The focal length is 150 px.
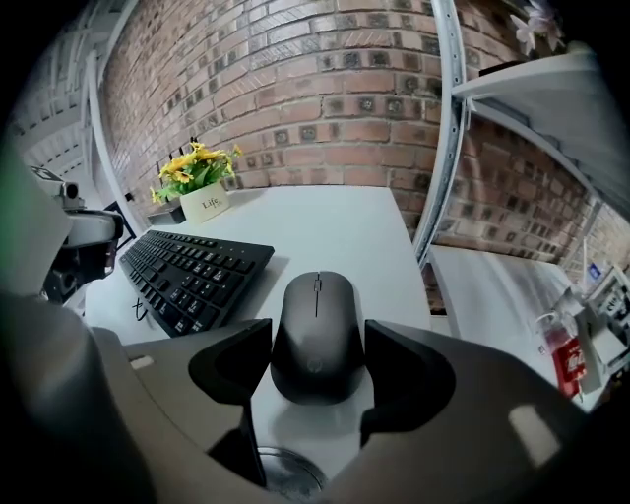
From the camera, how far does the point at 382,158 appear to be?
328mm

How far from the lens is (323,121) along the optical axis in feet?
1.01

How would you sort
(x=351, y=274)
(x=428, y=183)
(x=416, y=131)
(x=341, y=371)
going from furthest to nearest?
(x=428, y=183)
(x=416, y=131)
(x=351, y=274)
(x=341, y=371)

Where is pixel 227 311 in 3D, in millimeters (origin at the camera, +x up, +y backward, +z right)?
(-51, -105, -72)

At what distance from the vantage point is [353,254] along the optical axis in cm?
18.2

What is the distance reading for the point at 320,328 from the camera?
93 mm

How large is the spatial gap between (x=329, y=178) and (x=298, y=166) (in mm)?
97

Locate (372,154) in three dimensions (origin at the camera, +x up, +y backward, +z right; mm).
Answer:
(240, -327, 141)

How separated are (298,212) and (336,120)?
0.846ft

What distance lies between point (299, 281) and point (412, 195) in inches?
16.06

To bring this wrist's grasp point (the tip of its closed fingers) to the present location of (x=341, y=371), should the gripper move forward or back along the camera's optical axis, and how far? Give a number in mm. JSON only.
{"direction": "back", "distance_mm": 32}

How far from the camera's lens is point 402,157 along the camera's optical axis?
1.018 ft

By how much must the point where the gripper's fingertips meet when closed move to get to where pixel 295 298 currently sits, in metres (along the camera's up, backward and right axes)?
(0.015, -0.002, -0.009)

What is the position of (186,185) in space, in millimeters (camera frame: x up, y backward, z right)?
(152, -274, -314)

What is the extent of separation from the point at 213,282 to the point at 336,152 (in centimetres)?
39.5

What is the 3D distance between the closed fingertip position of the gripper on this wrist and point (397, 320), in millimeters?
77

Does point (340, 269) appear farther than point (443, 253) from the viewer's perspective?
No

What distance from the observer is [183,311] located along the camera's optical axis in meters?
0.10

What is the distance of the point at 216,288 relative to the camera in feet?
0.39

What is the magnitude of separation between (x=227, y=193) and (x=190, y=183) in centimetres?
23.2

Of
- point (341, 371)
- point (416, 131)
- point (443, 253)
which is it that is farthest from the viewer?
point (443, 253)

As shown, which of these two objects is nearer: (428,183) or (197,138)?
(428,183)

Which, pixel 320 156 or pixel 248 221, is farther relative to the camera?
pixel 320 156

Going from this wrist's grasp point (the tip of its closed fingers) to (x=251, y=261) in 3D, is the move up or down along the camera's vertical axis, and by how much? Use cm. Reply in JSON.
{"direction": "up", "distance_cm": 4.0}

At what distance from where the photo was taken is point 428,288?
1.832 feet

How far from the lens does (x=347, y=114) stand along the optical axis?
283 millimetres

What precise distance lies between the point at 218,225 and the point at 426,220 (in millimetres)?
498
